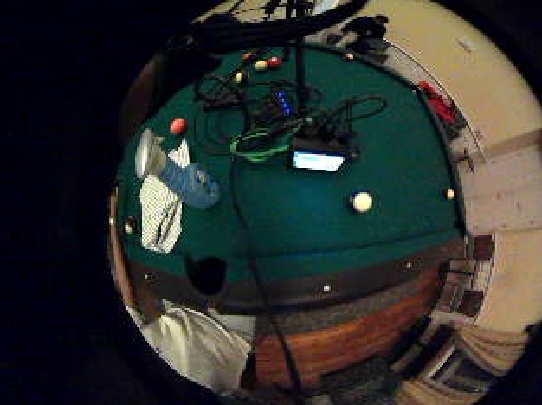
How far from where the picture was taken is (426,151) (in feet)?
0.974

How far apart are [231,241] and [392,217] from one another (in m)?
0.439

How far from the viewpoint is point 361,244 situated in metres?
0.296

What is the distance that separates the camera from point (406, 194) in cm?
29.4

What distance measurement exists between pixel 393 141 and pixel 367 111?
0.467ft

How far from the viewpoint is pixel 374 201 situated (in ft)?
1.016

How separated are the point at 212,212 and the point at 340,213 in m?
0.323

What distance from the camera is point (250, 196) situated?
353mm

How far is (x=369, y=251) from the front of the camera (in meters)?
0.264

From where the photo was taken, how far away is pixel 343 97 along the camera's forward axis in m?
0.363

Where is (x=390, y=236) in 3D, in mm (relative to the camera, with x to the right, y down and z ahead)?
(322, 98, 286)

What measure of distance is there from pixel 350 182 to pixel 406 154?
0.275 metres

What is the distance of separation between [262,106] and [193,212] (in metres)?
0.353

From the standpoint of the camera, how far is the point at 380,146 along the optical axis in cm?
33.3

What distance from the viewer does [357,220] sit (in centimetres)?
30.9

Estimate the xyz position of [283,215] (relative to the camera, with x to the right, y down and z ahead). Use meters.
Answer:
(0.028, 0.030, 0.335)

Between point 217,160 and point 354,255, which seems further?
point 217,160

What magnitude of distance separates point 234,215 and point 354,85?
640 mm

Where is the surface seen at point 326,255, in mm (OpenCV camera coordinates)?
(117, 119, 283)
